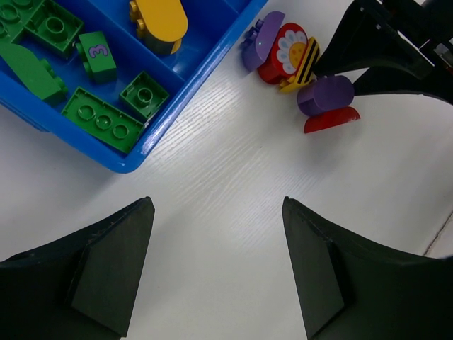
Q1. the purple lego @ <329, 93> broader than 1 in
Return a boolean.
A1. true

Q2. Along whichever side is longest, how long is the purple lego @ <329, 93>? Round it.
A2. roughly 3 in

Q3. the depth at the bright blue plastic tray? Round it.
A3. roughly 10 in

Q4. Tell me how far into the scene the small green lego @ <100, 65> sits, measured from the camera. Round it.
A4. roughly 9 in

